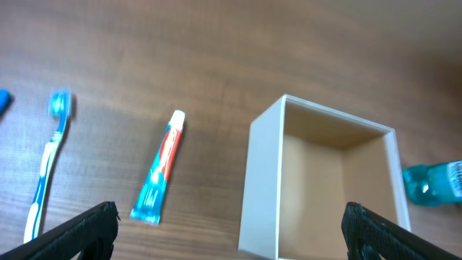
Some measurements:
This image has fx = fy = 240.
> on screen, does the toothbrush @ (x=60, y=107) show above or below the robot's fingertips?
The toothbrush @ (x=60, y=107) appears above the robot's fingertips in the picture.
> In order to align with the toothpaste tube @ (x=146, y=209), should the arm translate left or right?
For the toothpaste tube @ (x=146, y=209), it's left.
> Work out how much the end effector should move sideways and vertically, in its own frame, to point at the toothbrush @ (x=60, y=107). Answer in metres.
Go 0.207m left and 0.026m down.
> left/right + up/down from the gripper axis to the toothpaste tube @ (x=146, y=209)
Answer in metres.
You'd move 0.101m left and 0.136m down.
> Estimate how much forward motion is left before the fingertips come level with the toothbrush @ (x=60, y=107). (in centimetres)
19.4cm along the approach axis.
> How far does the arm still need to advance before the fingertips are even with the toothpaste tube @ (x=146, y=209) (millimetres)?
Around 139mm to go.
